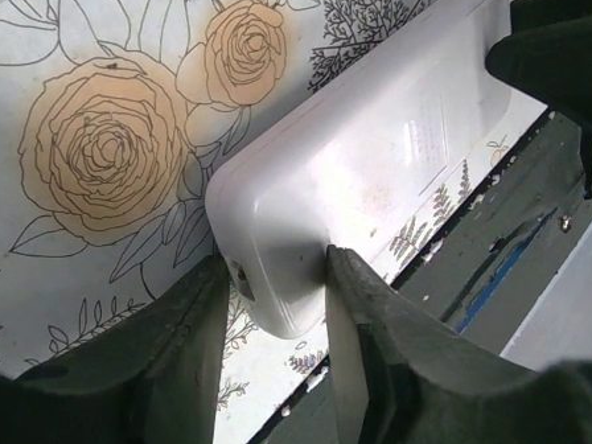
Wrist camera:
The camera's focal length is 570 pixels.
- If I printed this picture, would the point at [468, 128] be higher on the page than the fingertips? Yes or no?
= yes
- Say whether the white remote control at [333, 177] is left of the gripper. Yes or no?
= no
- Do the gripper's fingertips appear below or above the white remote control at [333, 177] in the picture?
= below
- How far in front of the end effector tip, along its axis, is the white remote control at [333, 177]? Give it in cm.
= 1.5
